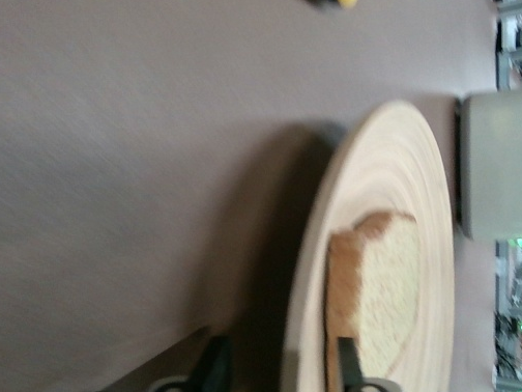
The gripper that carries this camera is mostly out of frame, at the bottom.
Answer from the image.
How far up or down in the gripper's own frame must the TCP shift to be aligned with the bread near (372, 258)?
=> 3.6 cm up
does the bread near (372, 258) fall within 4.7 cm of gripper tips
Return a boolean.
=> False
